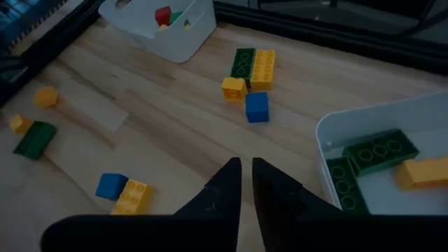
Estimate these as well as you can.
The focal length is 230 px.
Of the green brick @ (36, 139) and the blue cube @ (257, 105), which would the gripper's fingertips have to travel a shorter distance to reach?
A) the green brick
B) the blue cube
B
Should the robot shift its gripper right or left to close the space between the gripper and the yellow brick @ (133, 202)?
A) left
B) right
A
Is the gap between the gripper fingertips and the small yellow block @ (234, 87) larger than 55cm, measured in a straight line?
A) Yes
B) No
B
Picture-wise, is the yellow brick @ (133, 202) up or down from the small yellow block @ (234, 87)?
A) down
B) up
A
